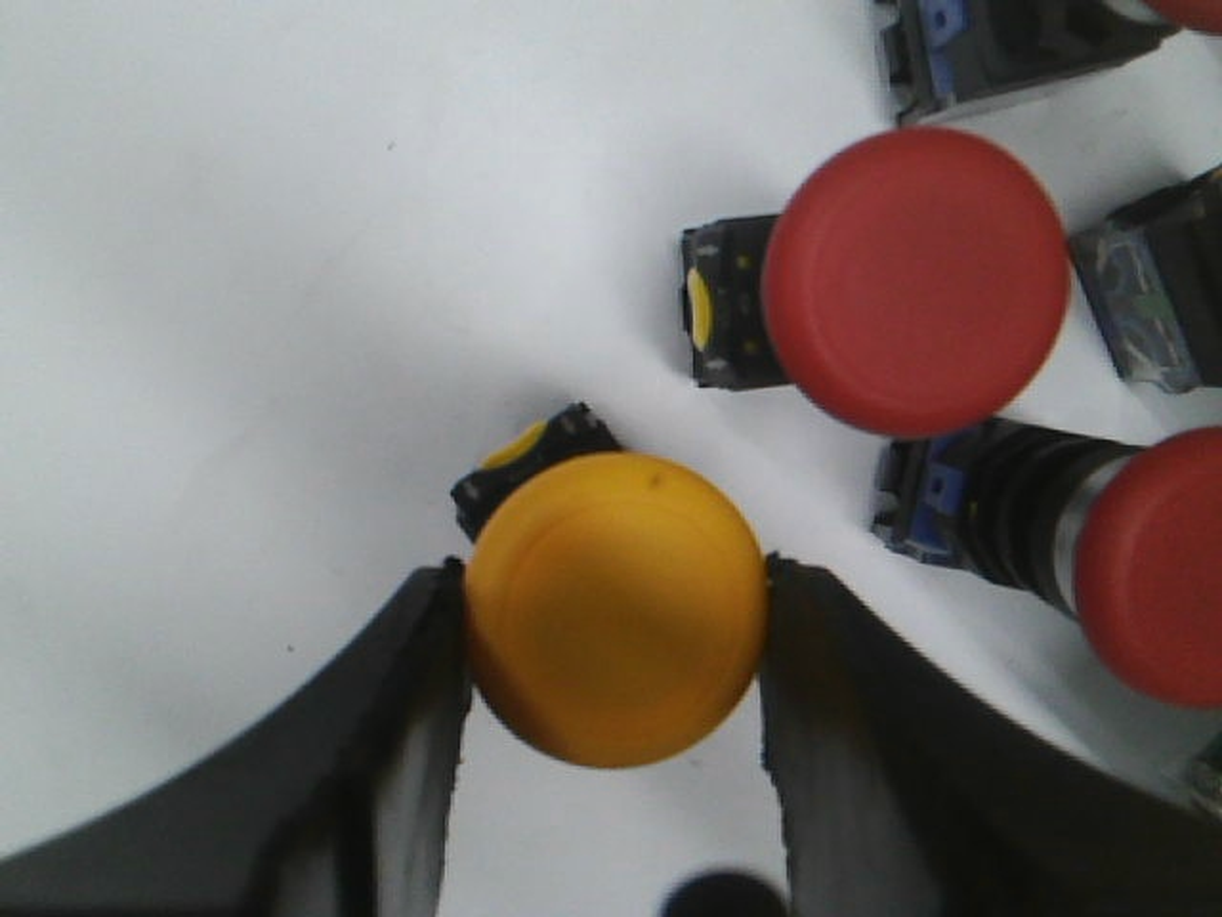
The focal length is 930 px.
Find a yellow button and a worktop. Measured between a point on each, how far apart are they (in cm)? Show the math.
Yellow button: at (619, 608), depth ≈ 11.3 cm
Worktop: at (251, 285), depth ≈ 17.9 cm
Offset across the image ≈ 8.4 cm
Depth offset = 17.9 - 11.3 = 6.6 cm
Distance = √(offset across the image² + depth offset²) = √(8.4² + 6.6²) = 10.7 cm
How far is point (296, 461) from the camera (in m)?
0.183
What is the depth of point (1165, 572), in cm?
12.2
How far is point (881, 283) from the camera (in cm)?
11.4
